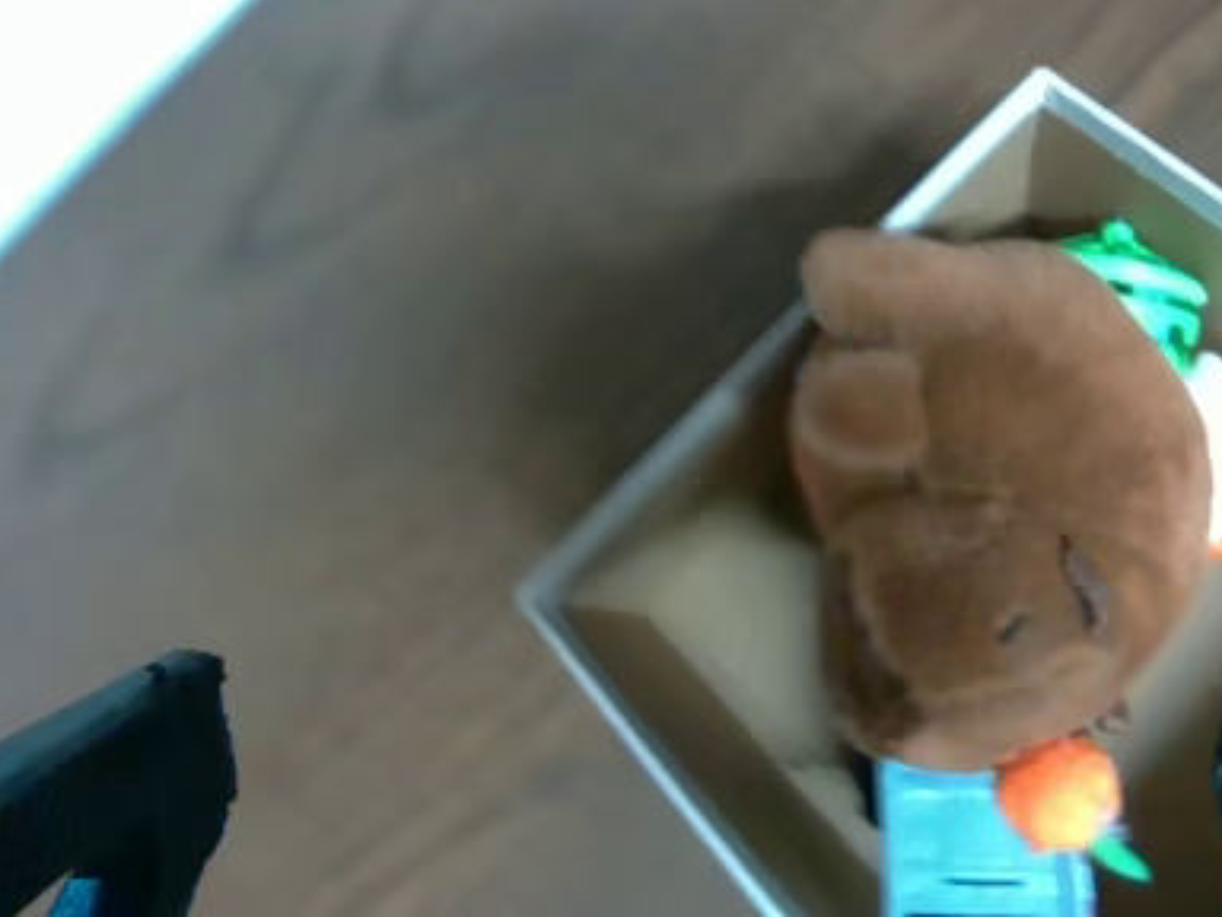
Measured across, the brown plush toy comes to 3 inches.
